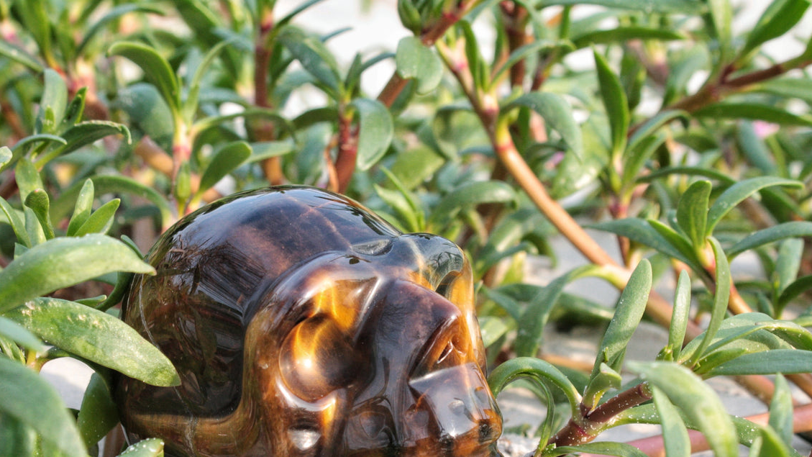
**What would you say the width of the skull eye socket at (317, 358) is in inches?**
0.5 in

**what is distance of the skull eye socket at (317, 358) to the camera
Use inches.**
7.2 in

